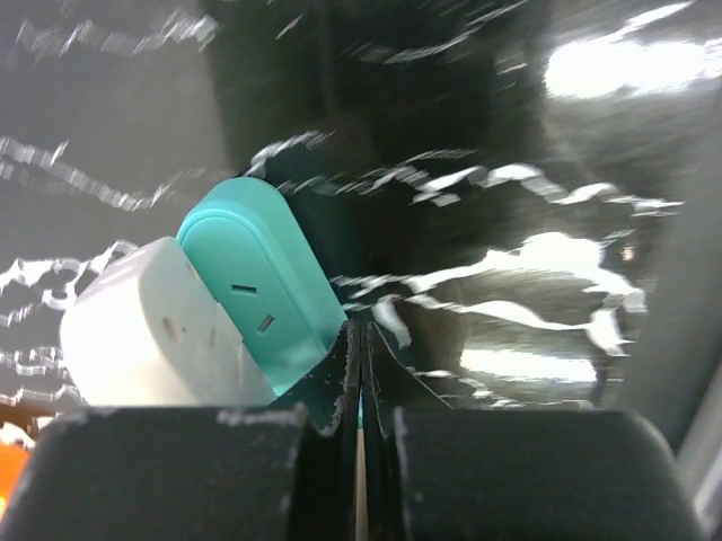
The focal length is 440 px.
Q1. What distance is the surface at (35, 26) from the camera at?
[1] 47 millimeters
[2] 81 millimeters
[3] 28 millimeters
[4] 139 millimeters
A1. [4]

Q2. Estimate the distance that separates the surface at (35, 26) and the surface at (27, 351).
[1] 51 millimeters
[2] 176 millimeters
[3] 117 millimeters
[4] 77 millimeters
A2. [2]

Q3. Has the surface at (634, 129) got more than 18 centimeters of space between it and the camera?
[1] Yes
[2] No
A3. [2]

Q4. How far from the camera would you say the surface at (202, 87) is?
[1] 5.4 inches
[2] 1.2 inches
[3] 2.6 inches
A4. [1]

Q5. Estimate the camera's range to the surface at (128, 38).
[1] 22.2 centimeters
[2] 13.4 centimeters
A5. [2]

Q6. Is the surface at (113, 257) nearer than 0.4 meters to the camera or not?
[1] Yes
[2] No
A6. [1]

